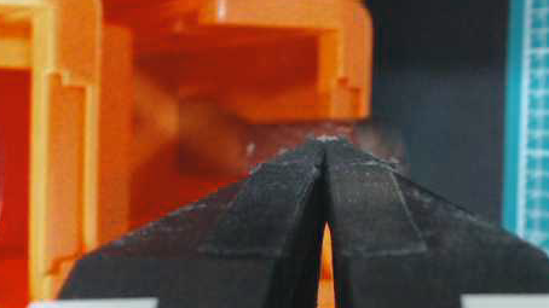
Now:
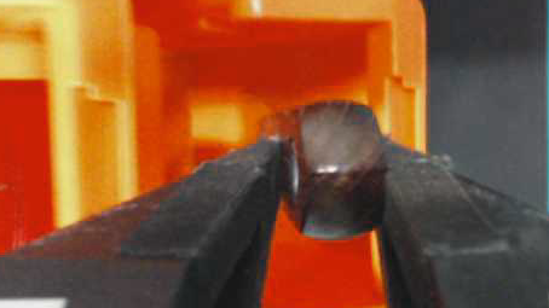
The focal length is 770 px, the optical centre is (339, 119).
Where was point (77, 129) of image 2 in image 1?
[54, 108]
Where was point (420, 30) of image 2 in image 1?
[368, 38]
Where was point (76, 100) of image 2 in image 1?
[53, 86]
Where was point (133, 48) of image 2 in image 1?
[105, 44]
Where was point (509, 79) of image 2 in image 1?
[474, 87]
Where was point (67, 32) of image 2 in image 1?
[48, 28]
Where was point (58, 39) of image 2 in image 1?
[41, 33]
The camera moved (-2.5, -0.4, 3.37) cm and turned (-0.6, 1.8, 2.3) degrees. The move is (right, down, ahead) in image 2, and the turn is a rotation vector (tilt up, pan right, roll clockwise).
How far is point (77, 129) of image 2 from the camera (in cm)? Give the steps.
Same point in image 1: (54, 108)
Lens distortion: small
With the camera's turn undone = (54, 108) rotated by (0.6, -1.8, -2.3) degrees = (26, 112)
Shift in x = 26 − 77 = -51 px
Pixels from centre = 26 − 339 = -313 px
Depth = (focal length × move right − pixels from centre × move ahead) / shift = (770 × (-2.5) − (-313) × 3.37) / (-51) = (-1925 − (-1054.81)) / (-51) = -870.19 / (-51) = 17.1 cm
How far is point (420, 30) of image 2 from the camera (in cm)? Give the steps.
Same point in image 1: (368, 38)
Lens distortion: small
With the camera's turn undone = (368, 38) rotated by (0.6, -1.8, -2.3) degrees = (340, 29)
Shift in x = 340 − 420 = -80 px
Pixels from centre = 340 − 339 = 1 px
Depth = (focal length × move right − pixels from centre × move ahead) / shift = (770 × (-2.5) − 1 × 3.37) / (-80) = (-1925 − 3.37) / (-80) = -1928.37 / (-80) = 24.1 cm
